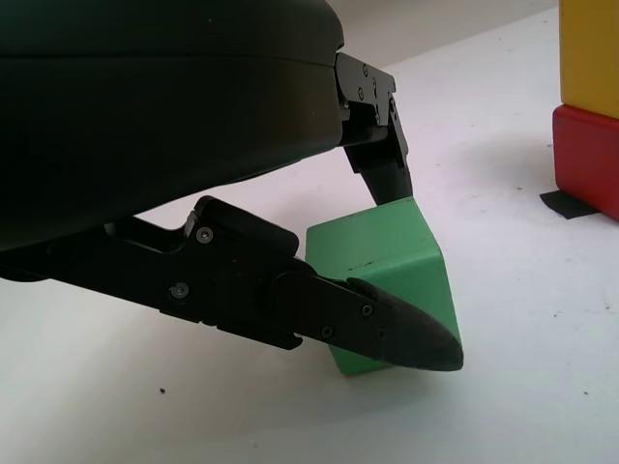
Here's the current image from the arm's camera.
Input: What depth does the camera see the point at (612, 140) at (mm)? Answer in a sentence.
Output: The camera is separated from the point at (612, 140) by 159 mm.
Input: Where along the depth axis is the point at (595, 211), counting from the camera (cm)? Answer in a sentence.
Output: The point at (595, 211) has a depth from the camera of 18.4 cm.
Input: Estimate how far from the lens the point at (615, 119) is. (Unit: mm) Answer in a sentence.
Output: The point at (615, 119) sits 158 mm from the camera.
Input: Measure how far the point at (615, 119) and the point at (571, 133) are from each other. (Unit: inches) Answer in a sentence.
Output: A straight line from the point at (615, 119) to the point at (571, 133) would be 0.9 in long.
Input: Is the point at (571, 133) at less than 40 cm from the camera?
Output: Yes
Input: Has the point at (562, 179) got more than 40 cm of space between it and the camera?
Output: No
